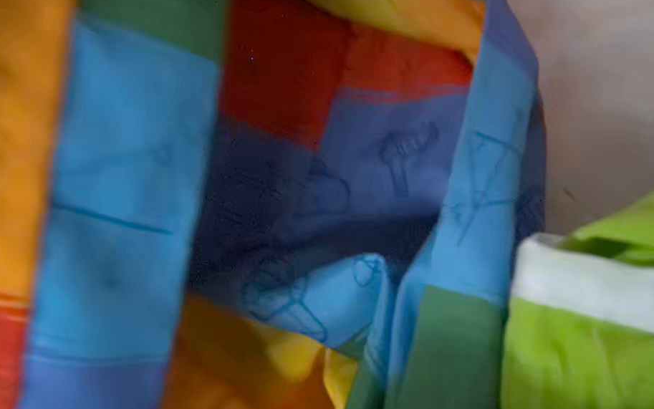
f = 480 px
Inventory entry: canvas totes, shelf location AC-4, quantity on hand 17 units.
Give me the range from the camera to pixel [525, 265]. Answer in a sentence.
The camera sees pixel [525, 265] at a depth of 7.8 cm.
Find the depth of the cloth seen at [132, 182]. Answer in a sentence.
The range from the camera to the cloth seen at [132, 182] is 9.2 cm.
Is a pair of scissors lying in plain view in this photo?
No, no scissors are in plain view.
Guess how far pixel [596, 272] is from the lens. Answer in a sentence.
From the lens, pixel [596, 272] is about 7.0 cm away.
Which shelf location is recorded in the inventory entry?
The recorded shelf location is AC-4.
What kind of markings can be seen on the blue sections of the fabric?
Dark outline drawings
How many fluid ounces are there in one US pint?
16 US fluid ounces
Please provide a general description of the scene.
The photo is a slightly blurred close-up of folded fabric in blocks of orange, red, yellow, green and several shades of blue, with line drawings on some of the blue parts. At the right edge is a lime green cloth item with a white band. A plain pale surface is visible behind them at the upper right.
